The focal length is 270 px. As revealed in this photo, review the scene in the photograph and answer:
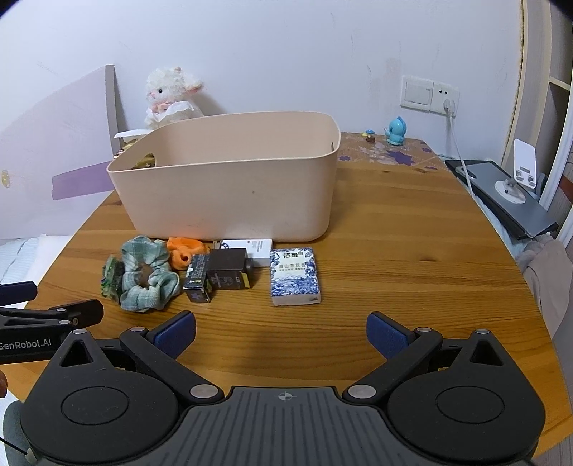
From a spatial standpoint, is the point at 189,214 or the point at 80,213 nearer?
the point at 189,214

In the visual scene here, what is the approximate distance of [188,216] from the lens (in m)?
0.301

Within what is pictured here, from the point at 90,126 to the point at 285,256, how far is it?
737mm

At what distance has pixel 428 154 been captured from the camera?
549mm

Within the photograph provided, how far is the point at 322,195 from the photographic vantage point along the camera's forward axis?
0.279 metres

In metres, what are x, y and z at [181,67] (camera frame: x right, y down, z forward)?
(-0.272, -0.480, 0.539)

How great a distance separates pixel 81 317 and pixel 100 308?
0.069 feet

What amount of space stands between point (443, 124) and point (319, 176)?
593mm

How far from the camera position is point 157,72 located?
1.552ft

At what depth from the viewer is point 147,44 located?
0.479 metres

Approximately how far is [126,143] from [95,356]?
0.612 metres

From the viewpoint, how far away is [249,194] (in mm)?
271

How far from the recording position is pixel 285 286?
25.6cm

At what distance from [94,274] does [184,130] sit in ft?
0.930

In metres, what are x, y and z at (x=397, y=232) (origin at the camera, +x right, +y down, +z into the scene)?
(0.151, -0.027, 0.341)

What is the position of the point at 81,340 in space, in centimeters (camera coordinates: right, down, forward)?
(-7.1, 3.0, 6.9)

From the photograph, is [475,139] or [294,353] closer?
[294,353]

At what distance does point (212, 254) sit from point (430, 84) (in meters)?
0.670

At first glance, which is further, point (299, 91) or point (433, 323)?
point (299, 91)

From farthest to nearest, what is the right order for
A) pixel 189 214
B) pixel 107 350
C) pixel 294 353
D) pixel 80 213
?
1. pixel 80 213
2. pixel 189 214
3. pixel 294 353
4. pixel 107 350

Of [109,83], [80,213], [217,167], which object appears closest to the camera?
[217,167]

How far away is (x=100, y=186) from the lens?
666mm

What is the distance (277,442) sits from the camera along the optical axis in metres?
0.042
